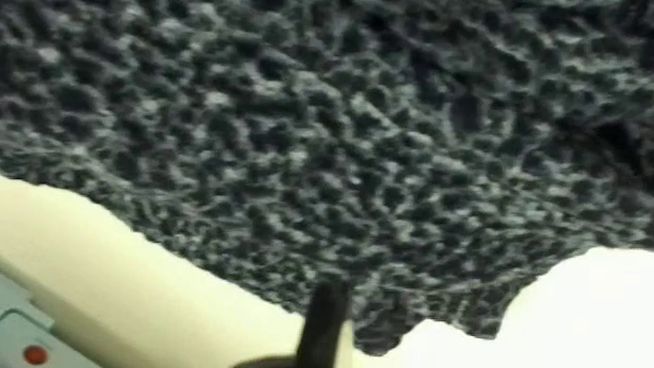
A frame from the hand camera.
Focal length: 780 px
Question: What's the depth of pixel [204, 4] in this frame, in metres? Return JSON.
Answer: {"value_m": 0.264}

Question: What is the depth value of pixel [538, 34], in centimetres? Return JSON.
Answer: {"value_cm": 25.6}

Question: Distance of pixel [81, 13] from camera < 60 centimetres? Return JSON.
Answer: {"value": true}

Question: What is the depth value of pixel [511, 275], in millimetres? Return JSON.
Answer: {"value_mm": 321}

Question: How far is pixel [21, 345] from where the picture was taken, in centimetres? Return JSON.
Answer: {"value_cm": 46.2}

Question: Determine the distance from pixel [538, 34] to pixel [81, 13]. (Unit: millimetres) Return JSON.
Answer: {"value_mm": 149}

